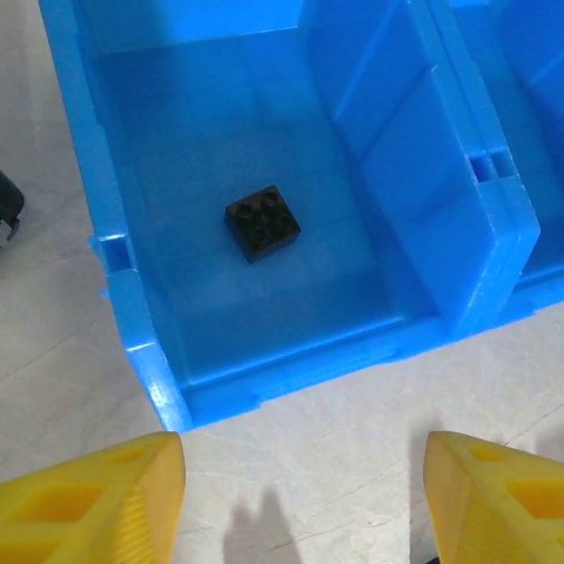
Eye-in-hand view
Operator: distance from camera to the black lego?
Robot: 10.1 inches
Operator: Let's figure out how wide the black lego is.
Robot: 1.4 inches
